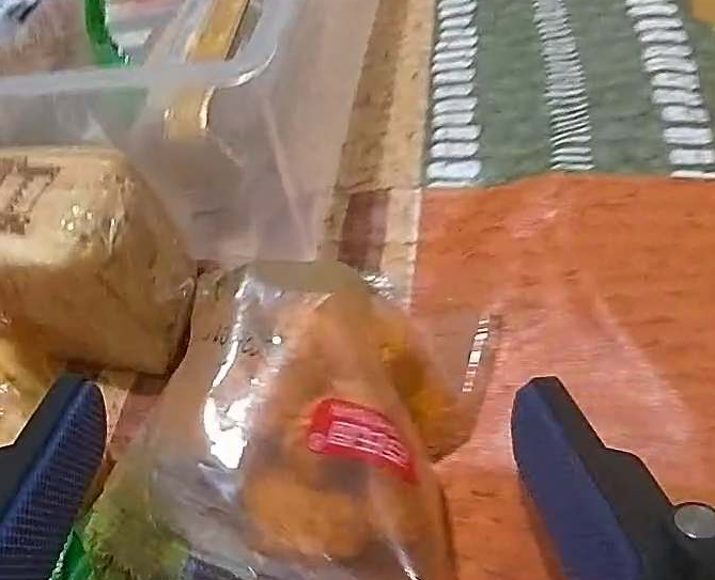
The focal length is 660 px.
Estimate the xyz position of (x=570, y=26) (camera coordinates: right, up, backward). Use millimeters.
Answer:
(73, 86, -201)

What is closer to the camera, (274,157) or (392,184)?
(274,157)

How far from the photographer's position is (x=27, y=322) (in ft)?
0.48

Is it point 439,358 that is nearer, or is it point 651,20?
point 439,358

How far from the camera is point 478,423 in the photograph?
0.15 m

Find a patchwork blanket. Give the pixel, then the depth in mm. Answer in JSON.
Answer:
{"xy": [591, 263], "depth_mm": 161}

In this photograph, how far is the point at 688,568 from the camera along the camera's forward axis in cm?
6.8

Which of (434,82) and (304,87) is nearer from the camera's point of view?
(304,87)

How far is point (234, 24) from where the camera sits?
189 mm

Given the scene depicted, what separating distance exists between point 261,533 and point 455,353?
0.07 meters

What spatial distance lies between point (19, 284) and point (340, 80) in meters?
0.11

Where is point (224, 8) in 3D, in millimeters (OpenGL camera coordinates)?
(-42, 89, -194)

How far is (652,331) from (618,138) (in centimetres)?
6.0

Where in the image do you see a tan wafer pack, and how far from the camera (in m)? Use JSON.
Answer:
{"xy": [58, 240], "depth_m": 0.129}

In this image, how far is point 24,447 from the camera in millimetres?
87

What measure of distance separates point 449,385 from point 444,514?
1.23 inches

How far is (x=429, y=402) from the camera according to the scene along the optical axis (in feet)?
0.47

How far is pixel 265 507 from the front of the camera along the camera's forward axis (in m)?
0.11

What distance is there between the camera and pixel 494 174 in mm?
181
